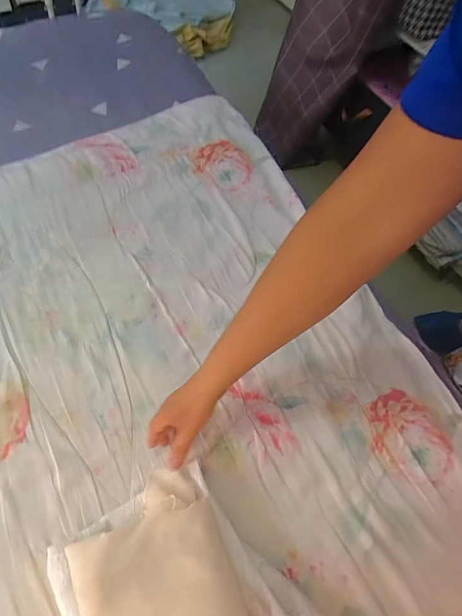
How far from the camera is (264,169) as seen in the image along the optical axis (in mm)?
831

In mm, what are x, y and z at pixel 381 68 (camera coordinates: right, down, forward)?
(486, -797, 1384)

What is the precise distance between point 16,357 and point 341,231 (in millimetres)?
507

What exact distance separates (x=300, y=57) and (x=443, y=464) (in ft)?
4.395

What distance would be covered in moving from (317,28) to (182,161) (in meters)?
0.828

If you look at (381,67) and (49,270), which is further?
(381,67)

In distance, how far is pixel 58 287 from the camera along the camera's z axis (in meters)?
0.634

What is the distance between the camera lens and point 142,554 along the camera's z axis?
42.0 cm

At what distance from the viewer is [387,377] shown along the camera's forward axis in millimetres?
650

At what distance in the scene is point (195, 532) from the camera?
1.479 ft

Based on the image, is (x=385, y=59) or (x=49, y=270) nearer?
(x=49, y=270)

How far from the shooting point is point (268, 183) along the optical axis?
812 millimetres

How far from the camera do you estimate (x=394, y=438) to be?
606 mm

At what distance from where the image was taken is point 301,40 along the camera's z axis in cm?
134.2

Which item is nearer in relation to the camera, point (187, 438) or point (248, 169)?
point (187, 438)

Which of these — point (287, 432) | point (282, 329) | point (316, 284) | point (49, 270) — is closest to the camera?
point (316, 284)

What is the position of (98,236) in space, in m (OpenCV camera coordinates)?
(-0.251, -0.132, 0.701)

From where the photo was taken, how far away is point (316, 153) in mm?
1602

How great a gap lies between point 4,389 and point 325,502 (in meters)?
0.487

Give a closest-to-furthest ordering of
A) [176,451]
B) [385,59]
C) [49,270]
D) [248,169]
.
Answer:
[176,451], [49,270], [248,169], [385,59]

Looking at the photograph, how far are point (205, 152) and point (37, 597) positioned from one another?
2.663 ft

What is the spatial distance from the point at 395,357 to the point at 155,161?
1.933 ft

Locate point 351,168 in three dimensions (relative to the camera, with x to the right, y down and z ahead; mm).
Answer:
(95, -113, 333)
